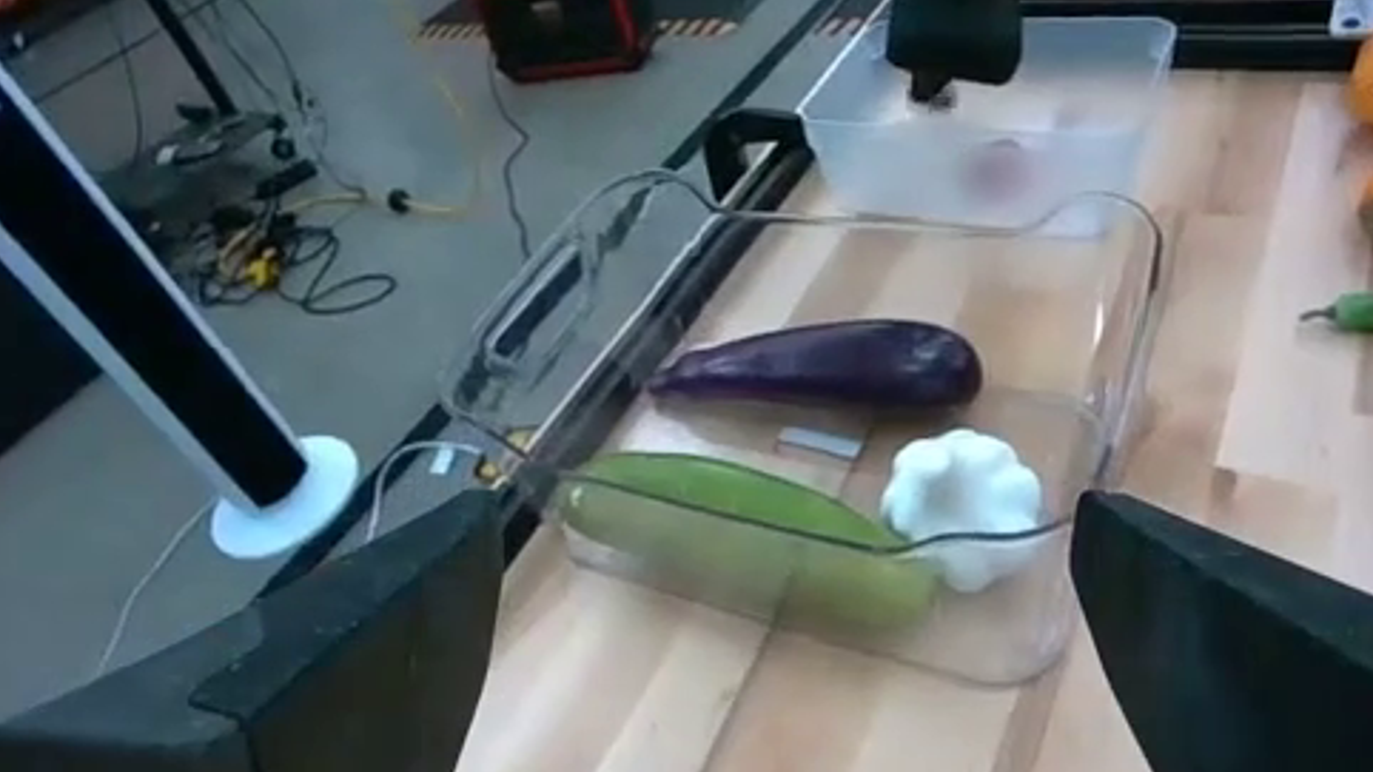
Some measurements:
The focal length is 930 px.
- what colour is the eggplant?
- it's a dark purple.
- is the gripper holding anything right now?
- no, its jaws are open and there's nothing gripped between them.
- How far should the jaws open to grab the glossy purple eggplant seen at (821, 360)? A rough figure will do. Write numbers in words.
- four centimetres
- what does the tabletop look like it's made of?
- light wood planks
